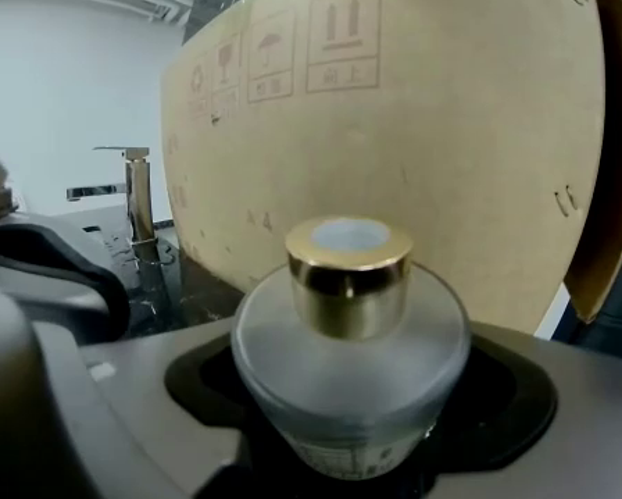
Query: Let me check the distance from the large cardboard box at (x=394, y=99) to the point at (x=193, y=300). Report lengths in mm. Roughly is fine.
Result: 284 mm
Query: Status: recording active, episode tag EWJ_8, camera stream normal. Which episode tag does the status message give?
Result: The episode tag is EWJ_8.
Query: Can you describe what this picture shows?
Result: A frosted bottle with a gold-coloured collar sits close to the camera between dark gripper parts, with a big cardboard box behind it and a shiny metal faucet to the left.
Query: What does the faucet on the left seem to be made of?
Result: Shiny metal
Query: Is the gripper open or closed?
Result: Open, around the bottle
